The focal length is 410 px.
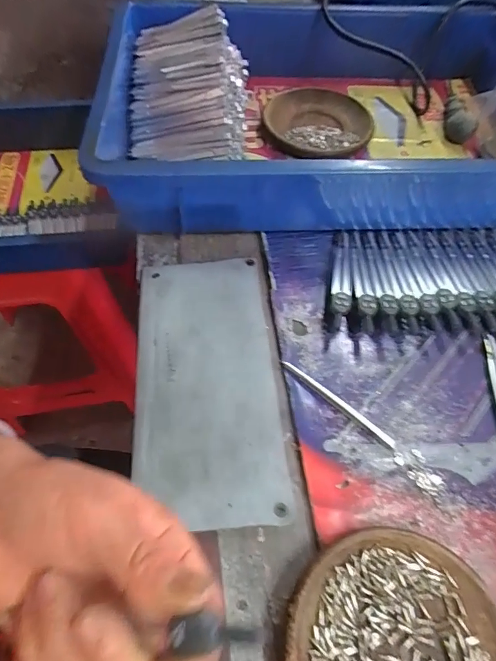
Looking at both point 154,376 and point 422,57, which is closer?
point 154,376

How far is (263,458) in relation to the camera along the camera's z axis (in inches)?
10.10

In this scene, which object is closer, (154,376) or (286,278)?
(154,376)

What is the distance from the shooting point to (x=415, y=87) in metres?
0.49

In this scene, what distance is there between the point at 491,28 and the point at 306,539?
0.57m

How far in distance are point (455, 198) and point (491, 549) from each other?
26.1cm

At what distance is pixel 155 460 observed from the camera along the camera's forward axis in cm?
25.1

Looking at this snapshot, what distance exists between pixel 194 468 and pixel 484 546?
0.579 ft

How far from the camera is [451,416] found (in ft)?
0.93

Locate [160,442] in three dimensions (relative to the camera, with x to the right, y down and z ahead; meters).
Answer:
(-0.055, 0.070, 0.257)

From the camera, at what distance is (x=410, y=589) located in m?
0.22

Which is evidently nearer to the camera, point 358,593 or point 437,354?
point 358,593

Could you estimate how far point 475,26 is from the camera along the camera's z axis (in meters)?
0.47

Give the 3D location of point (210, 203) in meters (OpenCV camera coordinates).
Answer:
(-0.029, -0.101, 0.326)

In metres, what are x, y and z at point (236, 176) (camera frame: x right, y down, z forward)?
(-0.009, -0.110, 0.295)

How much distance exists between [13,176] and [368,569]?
2.289ft

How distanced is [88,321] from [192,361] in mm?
431

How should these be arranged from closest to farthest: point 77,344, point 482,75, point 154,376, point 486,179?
point 154,376, point 486,179, point 482,75, point 77,344

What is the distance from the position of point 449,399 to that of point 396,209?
0.18m

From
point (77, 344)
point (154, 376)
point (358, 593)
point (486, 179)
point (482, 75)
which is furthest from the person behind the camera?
point (77, 344)

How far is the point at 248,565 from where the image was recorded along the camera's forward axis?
234 millimetres

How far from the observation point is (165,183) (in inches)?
11.74

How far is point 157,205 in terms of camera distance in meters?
0.33
